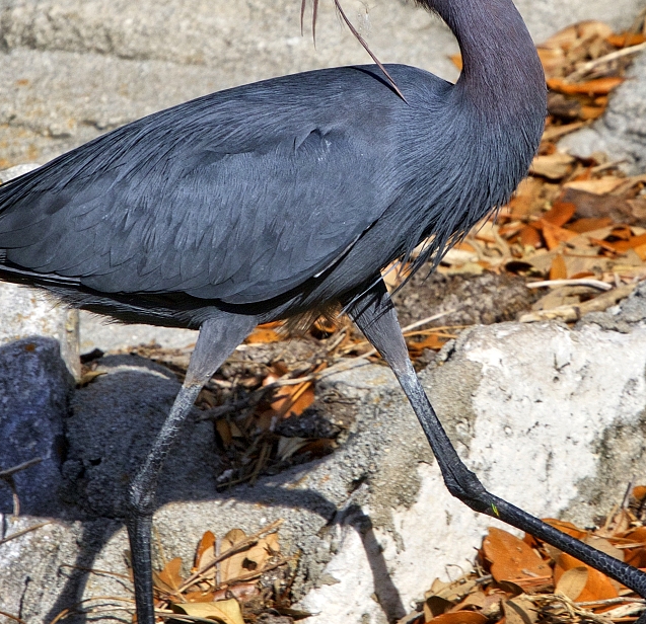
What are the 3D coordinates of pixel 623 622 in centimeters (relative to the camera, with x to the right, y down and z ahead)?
(78, 81, 617)

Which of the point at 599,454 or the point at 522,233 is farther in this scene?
the point at 522,233

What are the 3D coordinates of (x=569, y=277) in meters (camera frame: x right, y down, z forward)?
(0.86, -0.12, 8.26)

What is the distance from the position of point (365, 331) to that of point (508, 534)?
0.70 m

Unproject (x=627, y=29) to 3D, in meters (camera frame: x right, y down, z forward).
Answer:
(1.39, -1.29, 10.76)

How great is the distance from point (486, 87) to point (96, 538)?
1.81 m

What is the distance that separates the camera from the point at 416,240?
642cm

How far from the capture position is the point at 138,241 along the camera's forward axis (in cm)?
634

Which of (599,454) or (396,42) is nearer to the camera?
(599,454)

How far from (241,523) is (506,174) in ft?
4.39

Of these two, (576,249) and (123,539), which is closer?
(123,539)

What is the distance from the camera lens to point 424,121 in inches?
246

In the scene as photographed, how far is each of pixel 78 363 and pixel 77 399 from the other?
42 centimetres

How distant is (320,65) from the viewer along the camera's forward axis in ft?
32.5

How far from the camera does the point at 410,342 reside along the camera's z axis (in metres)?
8.03

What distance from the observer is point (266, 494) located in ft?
22.9

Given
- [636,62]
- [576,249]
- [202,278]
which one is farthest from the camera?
[636,62]

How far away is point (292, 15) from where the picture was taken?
10293 millimetres

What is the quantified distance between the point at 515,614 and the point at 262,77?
13.9 feet

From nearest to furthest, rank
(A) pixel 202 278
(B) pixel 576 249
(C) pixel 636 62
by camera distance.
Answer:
1. (A) pixel 202 278
2. (B) pixel 576 249
3. (C) pixel 636 62

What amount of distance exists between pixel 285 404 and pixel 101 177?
1.43 metres

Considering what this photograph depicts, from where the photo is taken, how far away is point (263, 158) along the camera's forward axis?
624cm

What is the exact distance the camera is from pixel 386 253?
633cm
